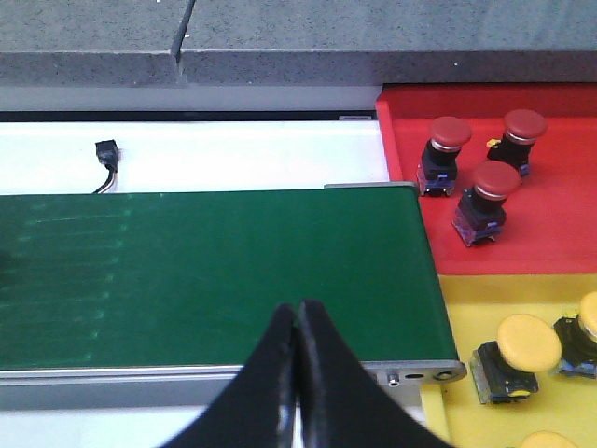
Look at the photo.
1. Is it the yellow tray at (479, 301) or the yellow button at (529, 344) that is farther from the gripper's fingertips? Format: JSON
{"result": "yellow tray"}
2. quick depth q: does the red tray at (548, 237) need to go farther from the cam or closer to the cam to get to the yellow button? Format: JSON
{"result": "closer"}
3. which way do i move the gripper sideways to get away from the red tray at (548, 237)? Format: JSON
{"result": "left"}
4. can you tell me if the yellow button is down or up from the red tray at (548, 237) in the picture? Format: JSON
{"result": "down"}
